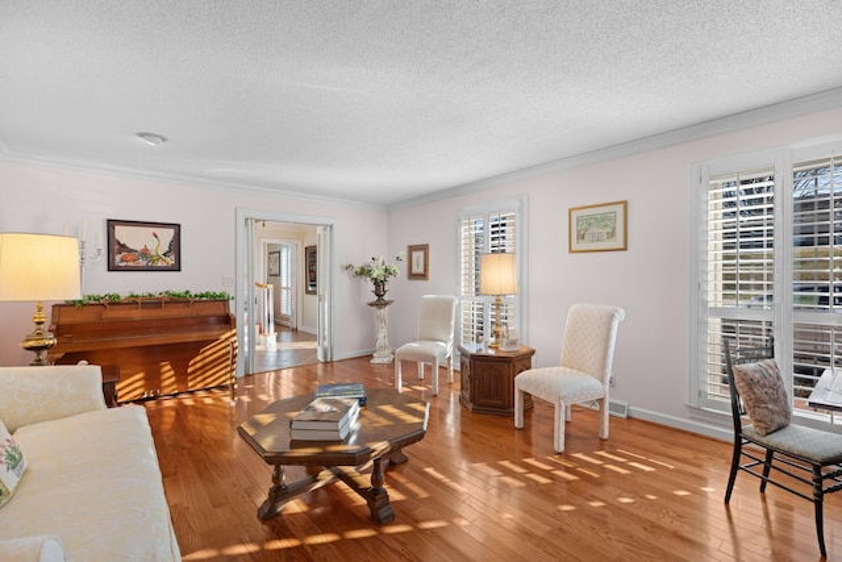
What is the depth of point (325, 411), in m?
2.080
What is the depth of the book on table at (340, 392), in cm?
256.2
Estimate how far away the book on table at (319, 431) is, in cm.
199.4
